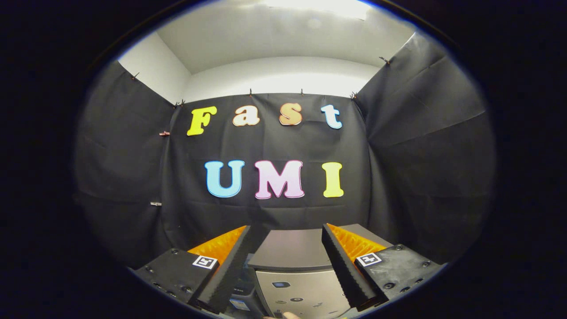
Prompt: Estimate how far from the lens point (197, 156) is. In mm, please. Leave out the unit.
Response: 1055

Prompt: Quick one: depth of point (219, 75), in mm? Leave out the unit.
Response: 1364

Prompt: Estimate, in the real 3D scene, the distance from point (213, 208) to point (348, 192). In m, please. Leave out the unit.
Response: 1.039

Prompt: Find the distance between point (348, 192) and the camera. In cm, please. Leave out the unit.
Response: 100.5

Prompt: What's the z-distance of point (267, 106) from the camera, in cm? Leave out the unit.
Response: 119.3

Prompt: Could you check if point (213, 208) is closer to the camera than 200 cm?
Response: Yep

